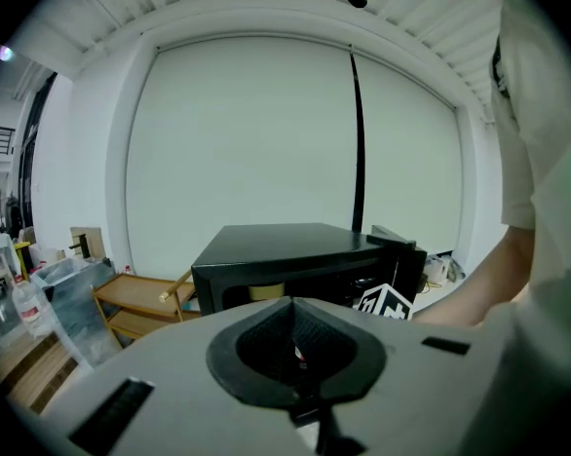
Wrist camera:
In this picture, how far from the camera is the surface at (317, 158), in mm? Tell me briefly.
The surface at (317, 158) is at a depth of 927 millimetres.
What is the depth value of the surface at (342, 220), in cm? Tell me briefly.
The surface at (342, 220) lies at roughly 103.9 centimetres from the camera.
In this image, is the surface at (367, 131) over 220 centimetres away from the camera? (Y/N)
N
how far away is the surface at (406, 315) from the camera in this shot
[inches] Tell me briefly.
The camera is separated from the surface at (406, 315) by 6.2 inches.
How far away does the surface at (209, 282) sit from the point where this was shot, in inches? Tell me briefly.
The surface at (209, 282) has a depth from the camera of 7.2 inches.
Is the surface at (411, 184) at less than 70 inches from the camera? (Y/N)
Y
